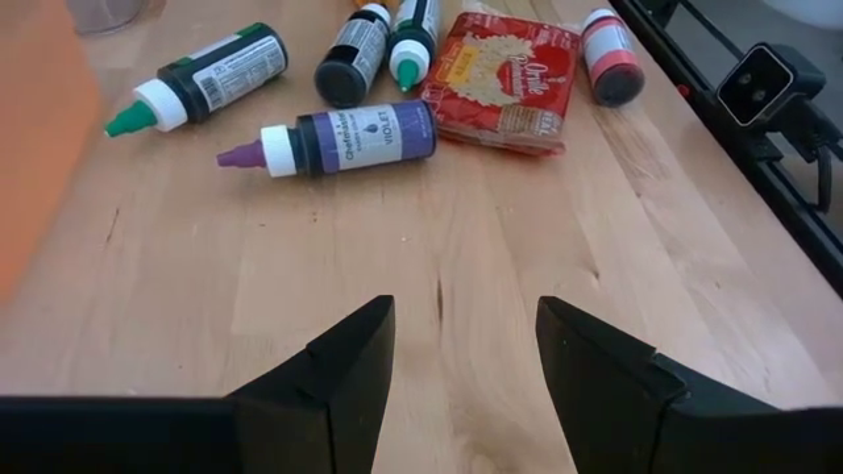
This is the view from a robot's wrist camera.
the purple bottle overall length (metres) = 0.118
camera depth of the purple bottle (metres) = 0.226
object width the purple bottle (metres) = 0.031
